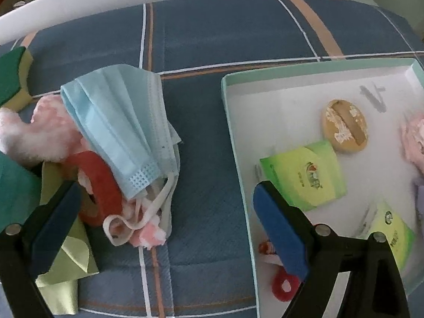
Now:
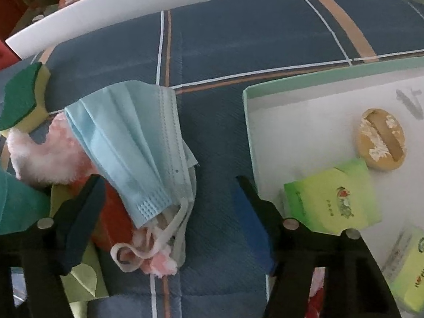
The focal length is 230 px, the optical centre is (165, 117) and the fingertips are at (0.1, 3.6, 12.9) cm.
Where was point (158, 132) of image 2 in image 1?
[147, 111]
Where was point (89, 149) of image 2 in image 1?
[83, 126]
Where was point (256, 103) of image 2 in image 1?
[233, 90]
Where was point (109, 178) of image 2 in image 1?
[103, 152]
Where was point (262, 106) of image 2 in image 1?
[238, 93]
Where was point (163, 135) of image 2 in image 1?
[150, 115]
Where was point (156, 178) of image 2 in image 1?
[147, 152]
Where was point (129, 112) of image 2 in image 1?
[121, 93]
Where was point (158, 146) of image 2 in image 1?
[147, 124]
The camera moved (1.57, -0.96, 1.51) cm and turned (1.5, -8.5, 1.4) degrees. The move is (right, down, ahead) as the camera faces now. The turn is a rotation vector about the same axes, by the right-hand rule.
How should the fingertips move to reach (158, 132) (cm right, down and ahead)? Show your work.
Same point in image 1: (147, 111)
Lens distortion: small
Without the rotation = (147, 111) rotated by (-1.5, 8.5, -1.4) degrees = (181, 117)
Disparity in x = 181 − 158 = 23 px
Pixels from centre = 181 − 165 = 16 px
Depth = (focal length × move right − pixels from centre × move ahead) / disparity = (230 × 1.57 − 16 × 1.51) / 23 = (361.1 − 24.16) / 23 = 336.94 / 23 = 14.6 cm
Right of the camera = (x − centre x) × depth / focal length = (158 − 165) × 14.6 / 230 = -0.4 cm
Down from the camera = (y − centre y) × depth / focal length = (132 − 117) × 14.6 / 230 = 1.0 cm
From the fingertips = (right, down, depth) − fingertips = (-0.4, 1.0, 14.6) − (0.1, 3.6, 12.9) = (-0.5, -2.6, 1.7) cm
Between the fingers? no
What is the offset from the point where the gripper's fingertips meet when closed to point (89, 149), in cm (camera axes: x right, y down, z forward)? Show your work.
Same point in image 1: (83, 126)
Lens distortion: small
Without the rotation = (83, 126) rotated by (-1.5, 8.5, -1.4) degrees = (120, 133)
Disparity in x = 120 − 89 = 31 px
Pixels from centre = 120 − 165 = -45 px
Depth = (focal length × move right − pixels from centre × move ahead) / disparity = (230 × 1.57 − (-45) × 1.51) / 31 = (361.1 − (-67.95)) / 31 = 429.05 / 31 = 13.8 cm
Right of the camera ≈ -4.8 cm
Down from the camera ≈ 2.0 cm
From the fingertips = (right, down, depth) − fingertips = (-4.8, 2.0, 13.8) − (0.1, 3.6, 12.9) = (-4.9, -1.6, 0.9) cm
Between the fingers? maybe
